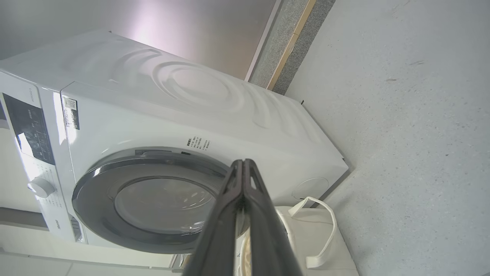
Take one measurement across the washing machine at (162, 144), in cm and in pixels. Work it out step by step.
Actual size ~ 66.0 cm
Edge pixels: (126, 247), (192, 63)
Apparent size = sqrt((192 - 126)**2 + (247 - 63)**2) = 195 px
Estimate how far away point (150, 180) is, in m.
0.501
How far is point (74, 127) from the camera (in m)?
0.374
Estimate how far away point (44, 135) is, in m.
0.378
